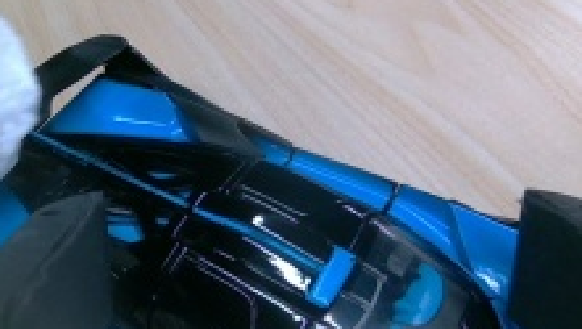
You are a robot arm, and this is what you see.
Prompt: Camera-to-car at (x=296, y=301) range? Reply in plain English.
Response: From the look of it, the car at (x=296, y=301) is 9.6 cm from the camera.

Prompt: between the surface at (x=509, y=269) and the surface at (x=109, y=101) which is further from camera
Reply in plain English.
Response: Of the two, the surface at (x=509, y=269) and the surface at (x=109, y=101), the farther is the surface at (x=109, y=101).

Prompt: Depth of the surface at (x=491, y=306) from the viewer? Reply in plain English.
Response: The distance from the camera to the surface at (x=491, y=306) comes out to 10.2 cm.

